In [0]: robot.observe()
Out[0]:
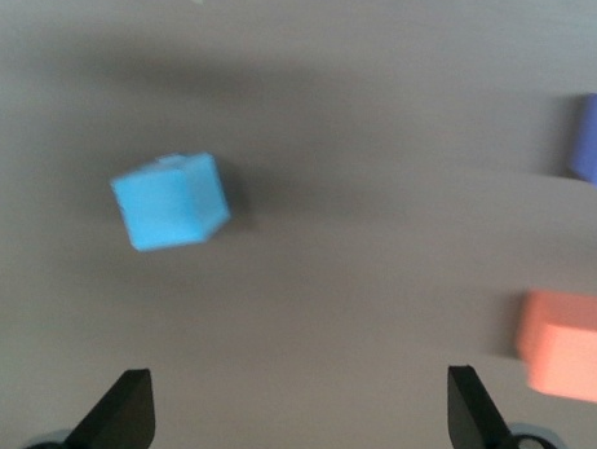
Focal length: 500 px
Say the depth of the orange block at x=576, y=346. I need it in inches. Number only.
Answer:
14.4
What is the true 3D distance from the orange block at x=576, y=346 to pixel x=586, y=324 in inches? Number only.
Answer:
0.8
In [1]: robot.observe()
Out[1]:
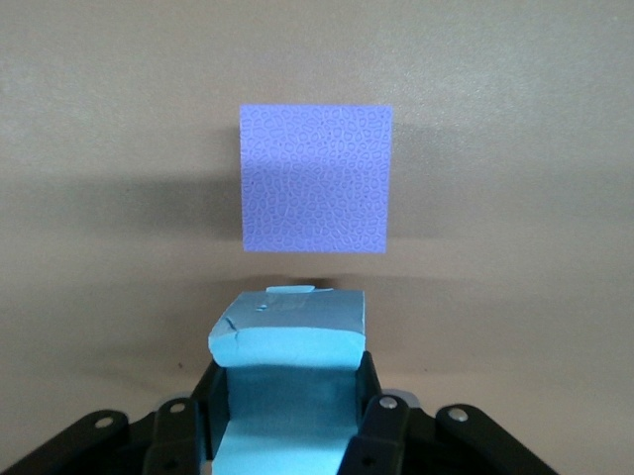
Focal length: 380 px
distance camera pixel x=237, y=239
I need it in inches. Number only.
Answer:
8.6
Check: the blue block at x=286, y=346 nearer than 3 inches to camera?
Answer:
no
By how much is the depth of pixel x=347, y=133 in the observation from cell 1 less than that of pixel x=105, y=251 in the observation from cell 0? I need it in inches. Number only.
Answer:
14.1
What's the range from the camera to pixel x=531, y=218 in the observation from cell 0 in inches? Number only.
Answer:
15.6
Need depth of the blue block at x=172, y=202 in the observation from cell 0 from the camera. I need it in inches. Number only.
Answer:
15.2
